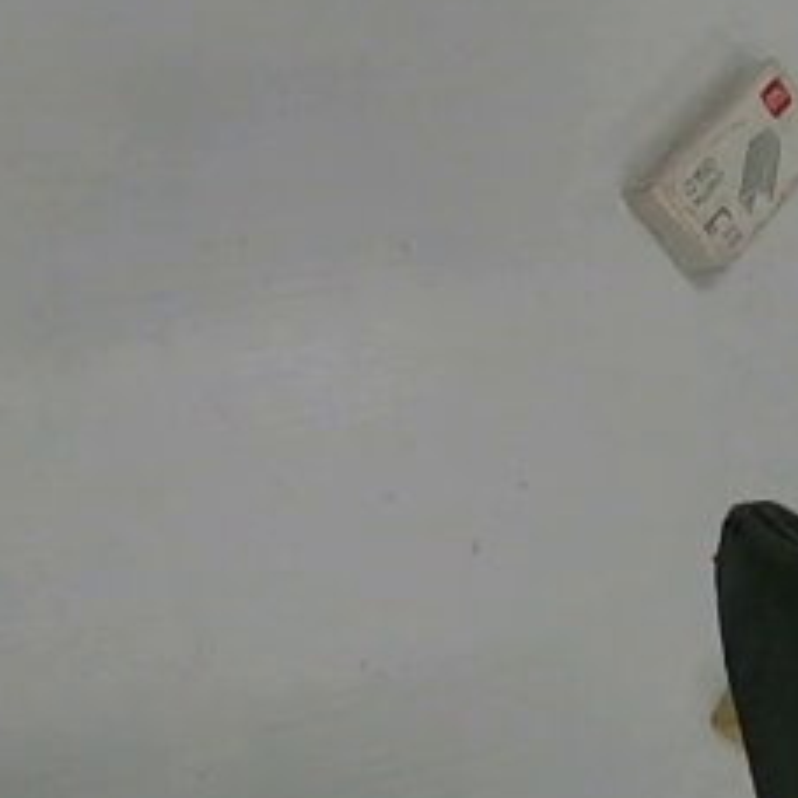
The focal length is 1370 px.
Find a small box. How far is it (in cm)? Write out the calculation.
Position in the image: (729, 166)
Edge pixels: (688, 126), (775, 213)
Size in the image = sqrt((775 - 688)^2 + (213 - 126)^2) = 123 px
Real size ≈ 3.3 cm
Distance from the camera = focal length * real size / size in the image = 1370 * 3.3 / 123 = 36.8 cm
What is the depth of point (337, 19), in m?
0.326
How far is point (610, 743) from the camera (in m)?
0.342
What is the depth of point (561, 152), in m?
0.349
